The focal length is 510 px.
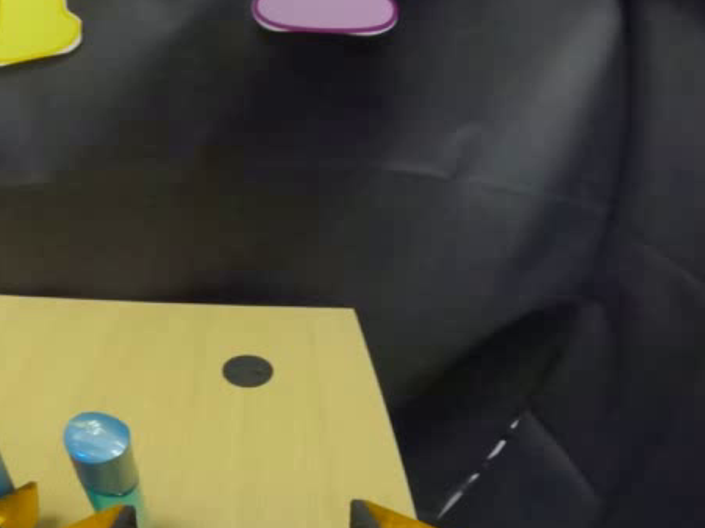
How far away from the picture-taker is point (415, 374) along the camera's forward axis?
81.0cm

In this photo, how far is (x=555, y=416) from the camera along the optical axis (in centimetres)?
81.3

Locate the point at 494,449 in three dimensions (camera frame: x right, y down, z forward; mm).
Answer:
(295, 393, 921)

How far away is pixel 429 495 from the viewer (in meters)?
0.960

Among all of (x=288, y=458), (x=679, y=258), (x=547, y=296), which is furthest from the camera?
(x=547, y=296)

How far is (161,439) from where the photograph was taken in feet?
1.433

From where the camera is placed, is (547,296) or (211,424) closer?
(211,424)

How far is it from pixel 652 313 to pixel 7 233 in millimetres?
930

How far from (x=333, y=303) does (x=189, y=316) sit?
205 mm

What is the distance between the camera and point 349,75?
598 millimetres

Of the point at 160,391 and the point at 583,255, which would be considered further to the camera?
the point at 583,255

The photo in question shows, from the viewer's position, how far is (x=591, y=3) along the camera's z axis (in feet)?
1.947

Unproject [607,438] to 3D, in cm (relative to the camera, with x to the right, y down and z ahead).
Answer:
(42.4, 28.8, 70.5)

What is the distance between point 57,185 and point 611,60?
0.805m

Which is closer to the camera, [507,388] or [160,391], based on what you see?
[160,391]

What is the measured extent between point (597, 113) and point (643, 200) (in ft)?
0.501

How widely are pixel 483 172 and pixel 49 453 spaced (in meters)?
0.645

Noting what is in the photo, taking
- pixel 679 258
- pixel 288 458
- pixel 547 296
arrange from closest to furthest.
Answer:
pixel 288 458
pixel 679 258
pixel 547 296

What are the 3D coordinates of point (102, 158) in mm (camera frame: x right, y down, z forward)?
(-309, -164, 590)

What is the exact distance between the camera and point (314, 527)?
0.368m

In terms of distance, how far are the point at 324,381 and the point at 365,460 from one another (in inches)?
5.16

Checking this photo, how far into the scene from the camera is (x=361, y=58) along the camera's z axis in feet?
1.938

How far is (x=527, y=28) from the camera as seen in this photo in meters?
0.605
